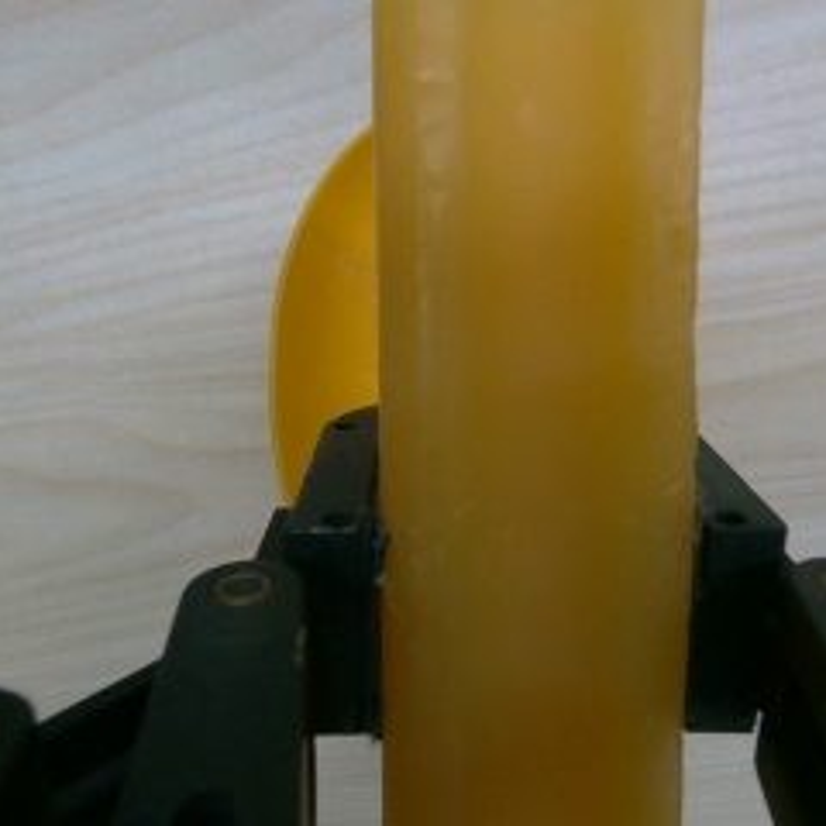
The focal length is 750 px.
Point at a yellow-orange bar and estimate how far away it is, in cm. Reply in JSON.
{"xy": [535, 91], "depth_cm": 6.5}
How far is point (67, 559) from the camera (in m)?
0.21
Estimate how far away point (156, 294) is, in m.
0.20
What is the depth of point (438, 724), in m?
0.07
